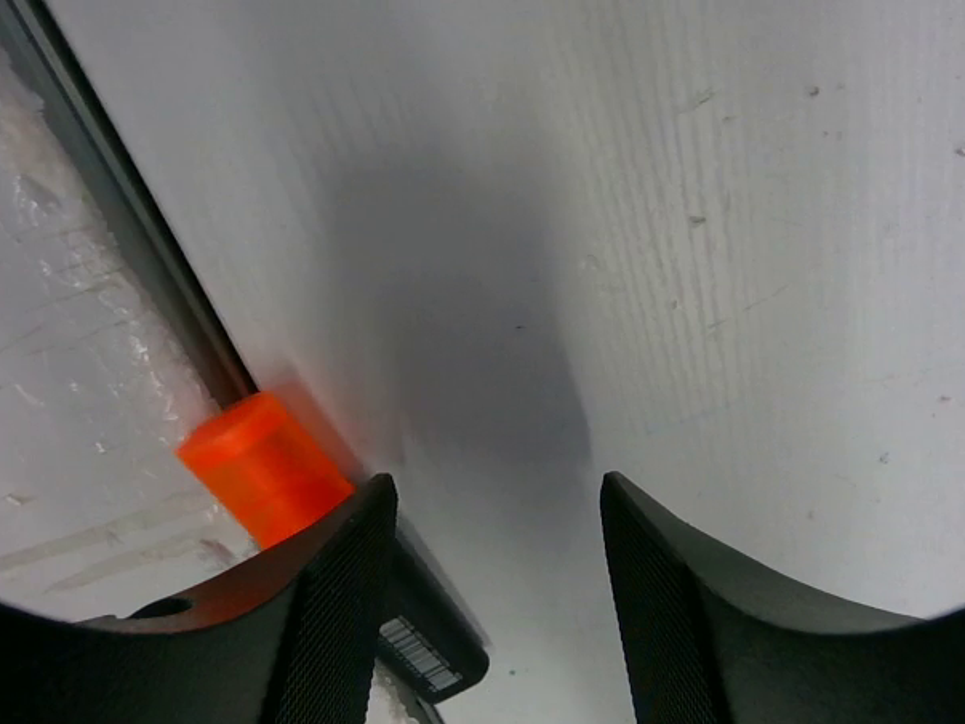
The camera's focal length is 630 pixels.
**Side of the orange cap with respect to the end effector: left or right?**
left

